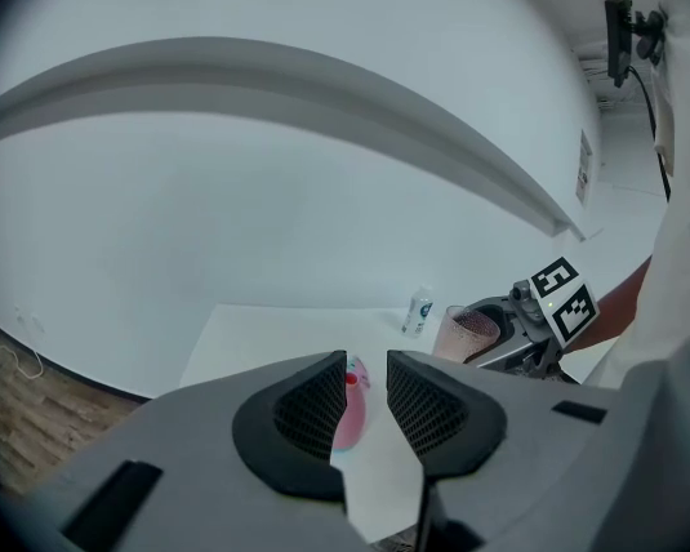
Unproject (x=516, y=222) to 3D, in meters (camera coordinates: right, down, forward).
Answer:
(1.027, -0.308, 0.885)

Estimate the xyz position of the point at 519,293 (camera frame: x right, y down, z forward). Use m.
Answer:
(0.221, 0.027, 0.194)

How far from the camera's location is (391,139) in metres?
0.583

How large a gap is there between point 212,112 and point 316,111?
0.334 metres

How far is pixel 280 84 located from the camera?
440 mm

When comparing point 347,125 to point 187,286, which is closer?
point 347,125

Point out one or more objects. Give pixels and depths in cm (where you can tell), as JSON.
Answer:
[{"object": "cup", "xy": [468, 333]}, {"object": "container", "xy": [355, 415], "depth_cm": 26.4}]

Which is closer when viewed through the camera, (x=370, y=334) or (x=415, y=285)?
(x=370, y=334)

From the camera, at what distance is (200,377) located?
13.73 inches

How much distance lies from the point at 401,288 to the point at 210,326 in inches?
27.91

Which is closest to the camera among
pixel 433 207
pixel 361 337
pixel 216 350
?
pixel 216 350

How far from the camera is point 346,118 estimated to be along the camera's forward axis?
52.6cm

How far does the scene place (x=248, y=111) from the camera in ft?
1.497

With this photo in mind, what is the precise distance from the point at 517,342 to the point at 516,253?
1237 mm

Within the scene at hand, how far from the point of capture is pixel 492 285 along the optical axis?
1002mm

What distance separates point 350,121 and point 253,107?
1.032 ft

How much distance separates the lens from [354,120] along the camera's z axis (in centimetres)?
53.4

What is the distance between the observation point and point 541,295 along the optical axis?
157 mm
